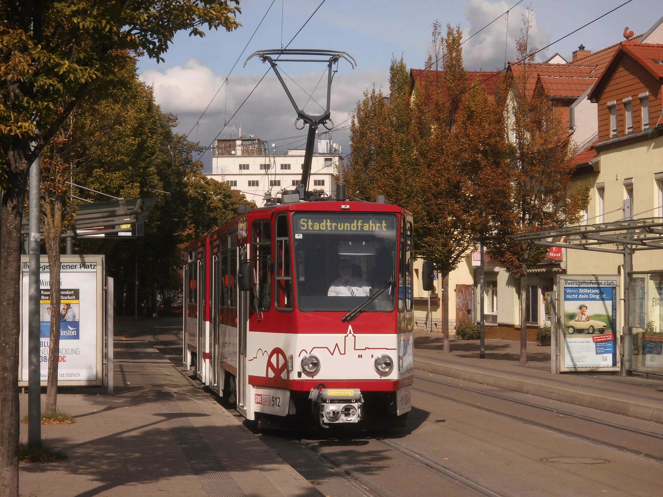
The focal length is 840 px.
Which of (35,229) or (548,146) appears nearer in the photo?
(35,229)

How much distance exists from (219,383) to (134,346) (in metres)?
20.1

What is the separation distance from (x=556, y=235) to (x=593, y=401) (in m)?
3.58

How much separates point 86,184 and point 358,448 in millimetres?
15827

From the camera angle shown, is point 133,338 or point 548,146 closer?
point 548,146

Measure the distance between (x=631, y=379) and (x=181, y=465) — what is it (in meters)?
13.9

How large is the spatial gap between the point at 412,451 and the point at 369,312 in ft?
6.19

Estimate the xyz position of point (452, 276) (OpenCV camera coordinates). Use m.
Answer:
(6.75, 1.58, 46.69)

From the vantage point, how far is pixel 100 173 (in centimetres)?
2111

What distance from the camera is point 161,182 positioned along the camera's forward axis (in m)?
45.4

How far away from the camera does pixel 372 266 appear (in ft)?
37.4

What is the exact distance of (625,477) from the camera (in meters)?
8.88

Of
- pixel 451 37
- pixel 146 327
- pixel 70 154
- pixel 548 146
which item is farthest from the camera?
pixel 146 327

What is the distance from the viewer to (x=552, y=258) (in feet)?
108

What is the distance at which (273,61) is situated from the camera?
19828 millimetres

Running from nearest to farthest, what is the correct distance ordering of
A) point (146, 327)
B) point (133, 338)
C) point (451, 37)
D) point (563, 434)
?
point (563, 434)
point (451, 37)
point (133, 338)
point (146, 327)

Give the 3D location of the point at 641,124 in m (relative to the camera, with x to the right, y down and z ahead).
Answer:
(10.11, -4.05, 27.28)

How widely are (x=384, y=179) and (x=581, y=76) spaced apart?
1071 cm

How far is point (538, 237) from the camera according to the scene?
18250 millimetres

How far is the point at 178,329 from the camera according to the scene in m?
50.1

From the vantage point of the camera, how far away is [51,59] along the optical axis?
6.29 m

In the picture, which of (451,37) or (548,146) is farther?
(451,37)

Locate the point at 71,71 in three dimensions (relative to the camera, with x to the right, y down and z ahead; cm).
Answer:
(-200, -136, 642)
